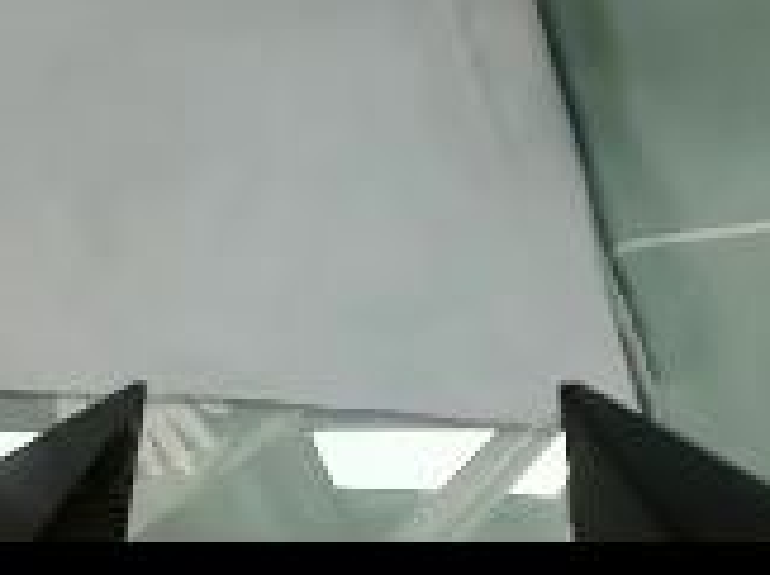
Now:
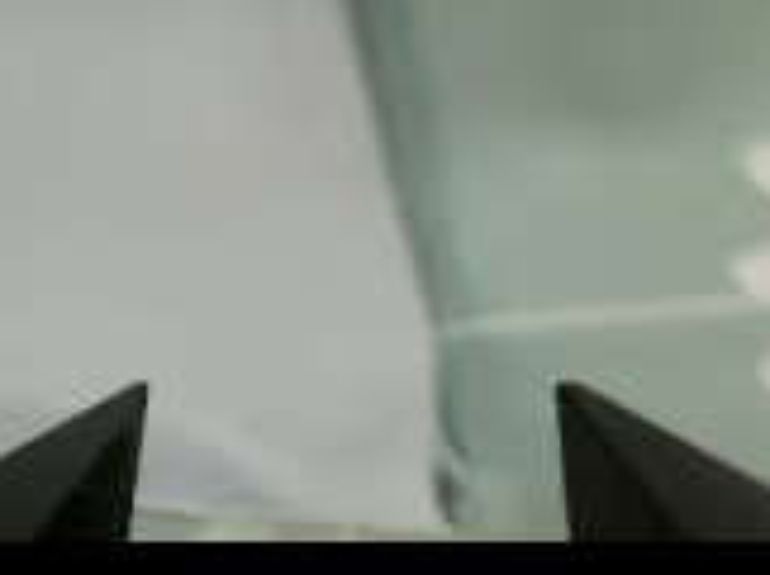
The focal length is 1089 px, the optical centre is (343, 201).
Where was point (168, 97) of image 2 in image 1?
[344, 28]
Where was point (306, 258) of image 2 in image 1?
[478, 190]
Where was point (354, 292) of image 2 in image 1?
[525, 225]
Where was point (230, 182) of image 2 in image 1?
[403, 113]
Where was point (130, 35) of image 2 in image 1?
out of view
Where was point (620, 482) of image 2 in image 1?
on the gripper
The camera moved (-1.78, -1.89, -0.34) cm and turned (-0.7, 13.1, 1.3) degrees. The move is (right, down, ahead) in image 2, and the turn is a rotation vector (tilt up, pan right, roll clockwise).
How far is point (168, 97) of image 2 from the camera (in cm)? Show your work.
Match in image 1: (344, 28)
Lens distortion: small
Without the rotation = (344, 28) rotated by (0.7, -13.1, -1.3) degrees = (86, 12)
Parallax in y = 12 - 97 = -85 px
Pixels from centre = 12 - 201 = -189 px
Depth = (focal length * move down - pixels from centre * move ahead) / parallax = (1089 * (-1.89) - (-189) * (-0.34)) / (-85) = (-2058.21 - 64.26) / (-85) = -2122.47 / (-85) = 25.0 cm
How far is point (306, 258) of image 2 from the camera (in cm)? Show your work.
Match in image 1: (478, 190)
Lens distortion: small
Without the rotation = (478, 190) rotated by (0.7, -13.1, -1.3) degrees = (227, 176)
Parallax in y = 176 - 258 = -82 px
Pixels from centre = 176 - 201 = -25 px
Depth = (focal length * move down - pixels from centre * move ahead) / parallax = (1089 * (-1.89) - (-25) * (-0.34)) / (-82) = (-2058.21 - 8.5) / (-82) = -2066.71 / (-82) = 25.2 cm
